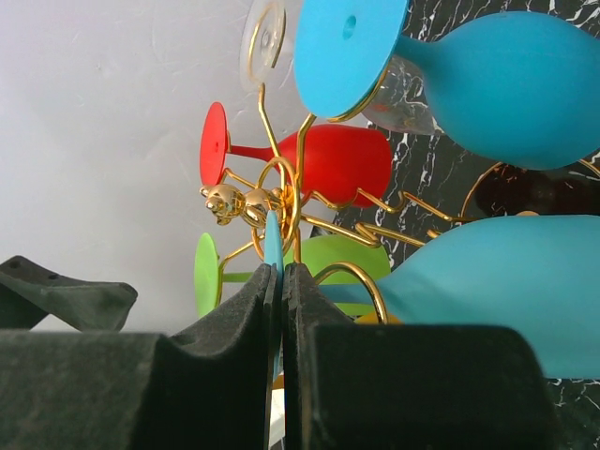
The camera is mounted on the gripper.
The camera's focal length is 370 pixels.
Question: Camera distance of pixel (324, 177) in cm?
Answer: Roughly 33.4 centimeters.

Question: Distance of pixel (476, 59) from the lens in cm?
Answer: Estimated at 17.2 centimeters.

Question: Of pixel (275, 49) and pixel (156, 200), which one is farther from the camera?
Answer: I'd go with pixel (156, 200).

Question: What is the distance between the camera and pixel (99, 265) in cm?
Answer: About 59.5 centimeters.

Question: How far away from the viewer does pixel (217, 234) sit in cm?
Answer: That's 65.3 centimeters.

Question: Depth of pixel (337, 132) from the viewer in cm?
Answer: 34.7 centimeters from the camera.

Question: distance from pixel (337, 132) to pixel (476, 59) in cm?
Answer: Best guess: 18.2 centimeters.

